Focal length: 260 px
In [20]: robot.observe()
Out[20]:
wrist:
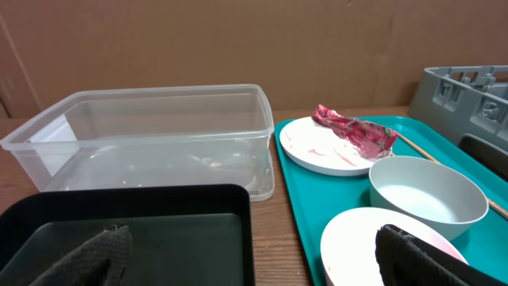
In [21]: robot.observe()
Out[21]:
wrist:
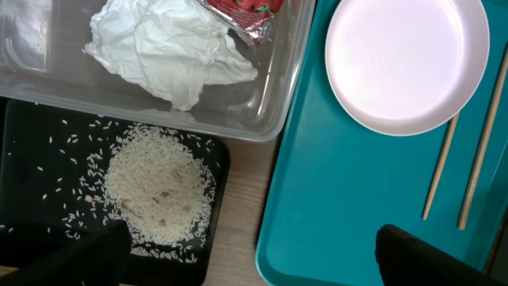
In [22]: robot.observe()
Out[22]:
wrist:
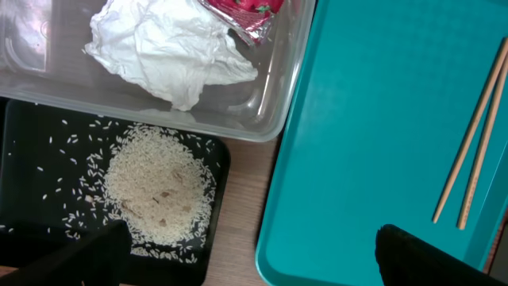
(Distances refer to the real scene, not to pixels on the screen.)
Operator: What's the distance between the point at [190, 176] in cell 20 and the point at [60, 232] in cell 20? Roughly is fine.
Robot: 7 inches
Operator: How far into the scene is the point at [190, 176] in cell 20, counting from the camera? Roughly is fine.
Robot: Its depth is about 13 inches.
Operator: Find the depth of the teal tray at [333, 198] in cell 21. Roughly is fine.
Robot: Looks like 13 inches.
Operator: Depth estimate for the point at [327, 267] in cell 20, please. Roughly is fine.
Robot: Looks like 8 inches.
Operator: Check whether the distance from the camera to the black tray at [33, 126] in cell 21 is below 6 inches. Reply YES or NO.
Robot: NO
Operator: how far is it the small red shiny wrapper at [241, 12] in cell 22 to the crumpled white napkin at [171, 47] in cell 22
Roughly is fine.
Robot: The distance is about 3 inches.
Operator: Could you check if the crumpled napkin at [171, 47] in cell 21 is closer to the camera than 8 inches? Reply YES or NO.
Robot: NO
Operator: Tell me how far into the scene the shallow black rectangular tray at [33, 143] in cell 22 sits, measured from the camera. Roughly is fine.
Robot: Depth: 12 inches.
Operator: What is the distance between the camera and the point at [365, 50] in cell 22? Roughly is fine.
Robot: About 12 inches from the camera.
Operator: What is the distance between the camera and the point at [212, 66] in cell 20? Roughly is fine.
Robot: 22 inches from the camera.
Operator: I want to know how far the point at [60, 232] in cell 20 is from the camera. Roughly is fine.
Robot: 12 inches or so.
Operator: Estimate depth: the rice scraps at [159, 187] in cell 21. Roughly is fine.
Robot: Somewhere near 12 inches.
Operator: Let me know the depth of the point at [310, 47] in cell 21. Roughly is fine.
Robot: Roughly 12 inches from the viewpoint.
